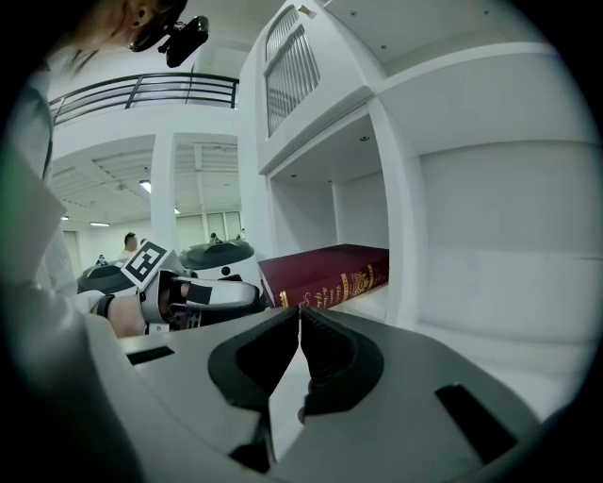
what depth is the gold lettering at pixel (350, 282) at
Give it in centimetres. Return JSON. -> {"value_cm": 17.3}
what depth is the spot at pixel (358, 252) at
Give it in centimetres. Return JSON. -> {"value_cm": 26.1}
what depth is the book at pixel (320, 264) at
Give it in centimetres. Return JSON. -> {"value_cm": 22.3}
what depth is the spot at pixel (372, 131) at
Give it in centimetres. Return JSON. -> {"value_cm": 15.5}
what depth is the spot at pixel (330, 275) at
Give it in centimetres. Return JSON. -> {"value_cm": 17.4}
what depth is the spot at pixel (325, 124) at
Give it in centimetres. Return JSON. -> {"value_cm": 16.4}
